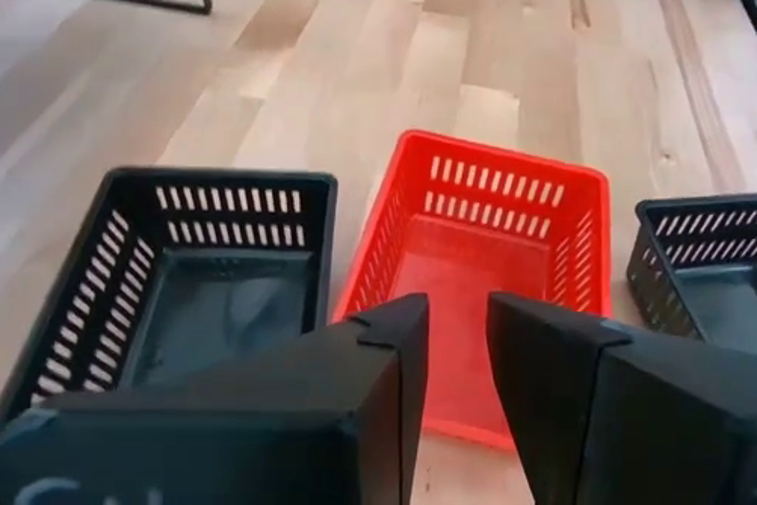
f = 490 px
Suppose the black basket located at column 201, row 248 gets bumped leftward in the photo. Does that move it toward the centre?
No.
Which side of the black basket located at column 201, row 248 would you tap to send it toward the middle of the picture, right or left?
Left.
